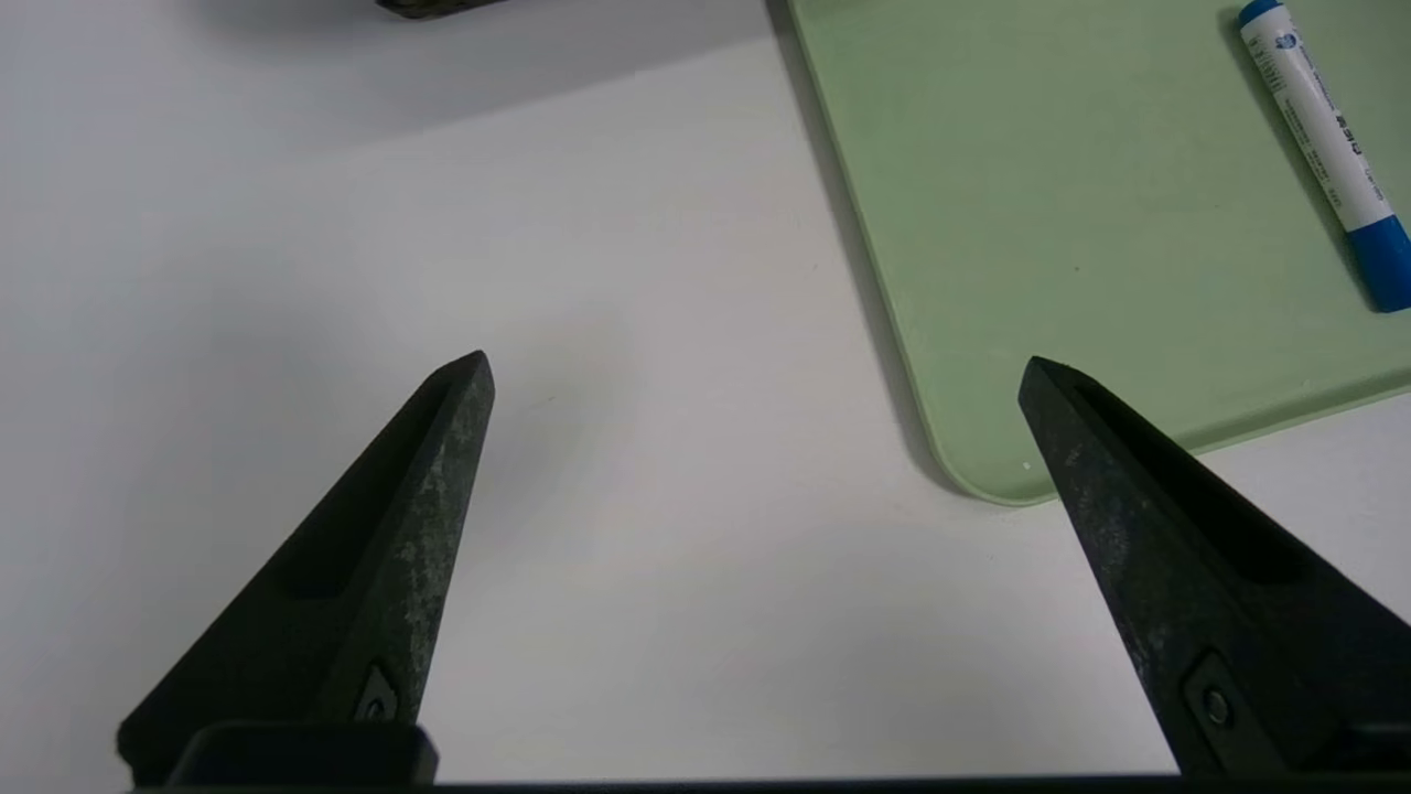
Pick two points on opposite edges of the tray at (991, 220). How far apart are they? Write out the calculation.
Physical size: about 19.8 cm
Opposite edges: (872, 267), (1290, 134)
Size in the image = sqrt((1290 - 872)^2 + (267 - 134)^2) = 439 px
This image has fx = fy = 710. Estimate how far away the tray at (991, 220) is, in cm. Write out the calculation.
Depth = focal length * physical size / size in the image = 710 * 19.8 / 439 = 32.0 cm
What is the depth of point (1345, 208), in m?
0.296
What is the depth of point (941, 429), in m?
0.296
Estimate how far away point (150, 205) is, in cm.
30.8
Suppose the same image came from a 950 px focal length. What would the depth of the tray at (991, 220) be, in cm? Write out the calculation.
Depth = focal length * physical size / size in the image = 950 * 19.8 / 439 = 42.8 cm
